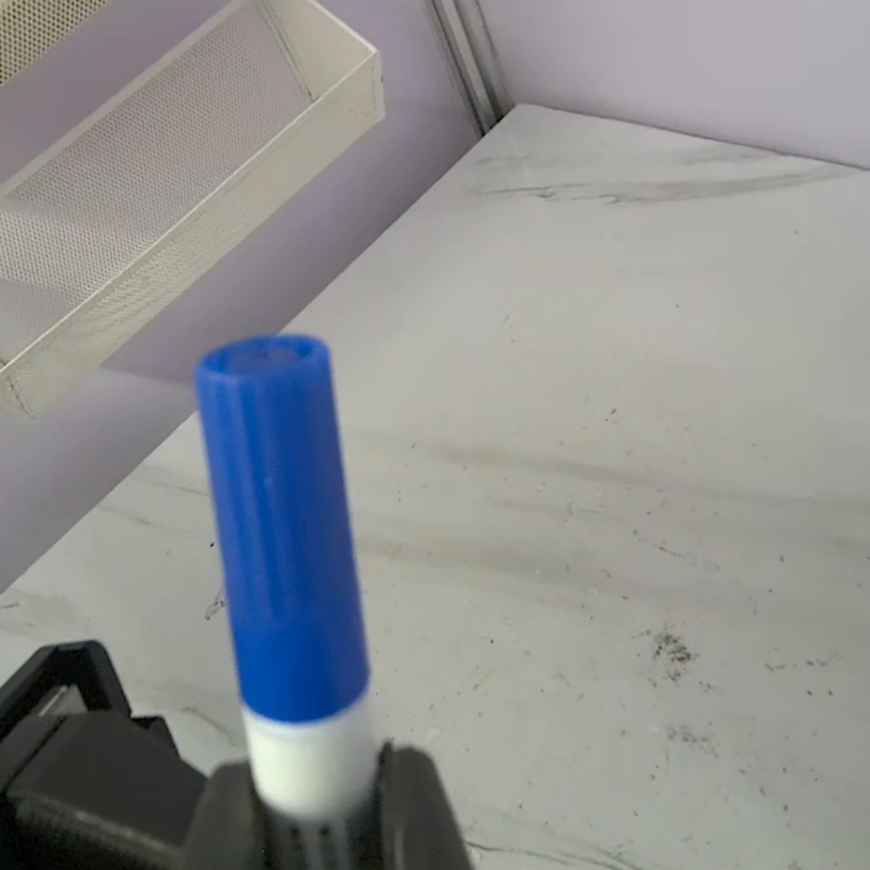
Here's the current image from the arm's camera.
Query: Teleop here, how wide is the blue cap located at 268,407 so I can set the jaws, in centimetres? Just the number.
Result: 1.2
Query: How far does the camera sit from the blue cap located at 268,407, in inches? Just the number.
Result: 3.0
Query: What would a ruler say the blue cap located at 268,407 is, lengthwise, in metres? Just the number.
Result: 0.035
